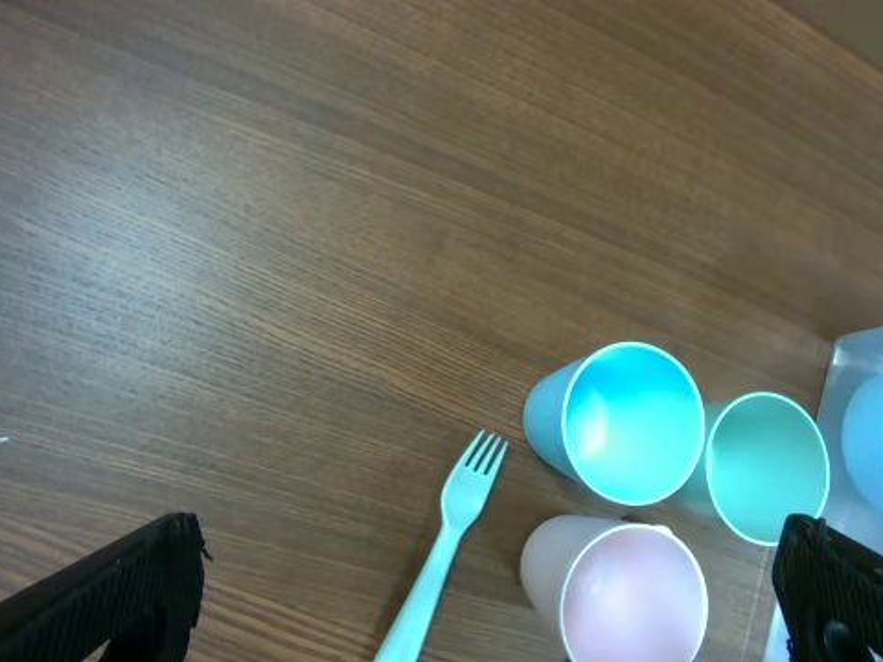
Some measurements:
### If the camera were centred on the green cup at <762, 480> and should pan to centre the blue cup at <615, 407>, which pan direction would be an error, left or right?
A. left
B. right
B

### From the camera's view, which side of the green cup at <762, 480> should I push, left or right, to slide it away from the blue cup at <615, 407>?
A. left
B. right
A

